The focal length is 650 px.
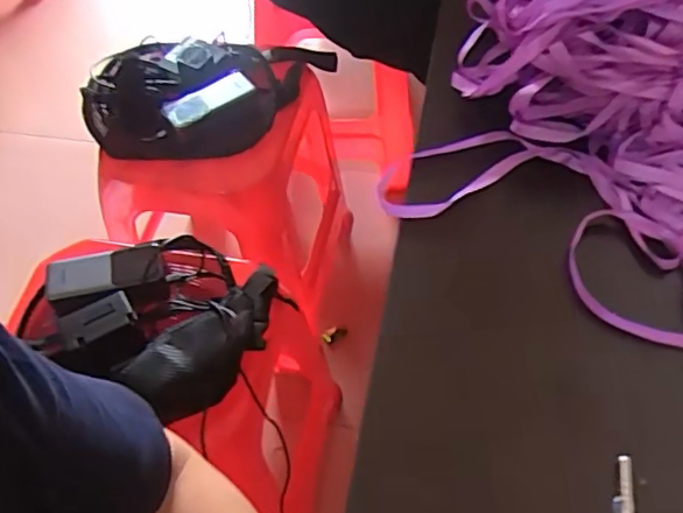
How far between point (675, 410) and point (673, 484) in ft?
0.15

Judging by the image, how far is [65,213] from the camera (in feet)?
5.84

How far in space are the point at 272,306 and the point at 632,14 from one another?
480 millimetres

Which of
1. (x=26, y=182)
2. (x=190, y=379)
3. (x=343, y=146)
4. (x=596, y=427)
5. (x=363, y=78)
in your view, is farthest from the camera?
(x=26, y=182)

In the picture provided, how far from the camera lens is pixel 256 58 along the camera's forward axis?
1.04 meters

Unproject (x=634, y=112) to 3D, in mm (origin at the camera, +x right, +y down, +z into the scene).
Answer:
(219, -108, 488)

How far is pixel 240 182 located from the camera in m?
0.93

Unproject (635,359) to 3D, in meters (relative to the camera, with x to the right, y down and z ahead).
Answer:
(0.191, 0.067, 0.423)

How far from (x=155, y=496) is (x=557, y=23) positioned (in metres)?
0.43

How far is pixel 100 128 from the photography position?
969 mm

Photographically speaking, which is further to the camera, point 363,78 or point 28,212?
point 28,212

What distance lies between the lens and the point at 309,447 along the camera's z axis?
3.885ft

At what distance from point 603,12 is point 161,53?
2.466ft

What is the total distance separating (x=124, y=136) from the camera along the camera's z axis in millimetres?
957

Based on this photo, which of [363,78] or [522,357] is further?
[363,78]

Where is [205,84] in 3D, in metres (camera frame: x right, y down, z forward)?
(-0.203, -0.257, 0.978)

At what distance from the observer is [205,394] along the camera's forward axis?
69.5 centimetres

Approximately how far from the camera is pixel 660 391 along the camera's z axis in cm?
40.9

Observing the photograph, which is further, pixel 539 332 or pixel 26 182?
pixel 26 182

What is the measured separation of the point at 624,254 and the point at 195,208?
2.057 ft

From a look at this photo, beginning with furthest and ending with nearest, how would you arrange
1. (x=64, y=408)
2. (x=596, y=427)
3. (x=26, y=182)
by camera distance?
(x=26, y=182)
(x=596, y=427)
(x=64, y=408)

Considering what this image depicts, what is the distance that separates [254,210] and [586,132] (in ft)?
1.78

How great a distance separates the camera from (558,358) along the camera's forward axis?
17.24 inches
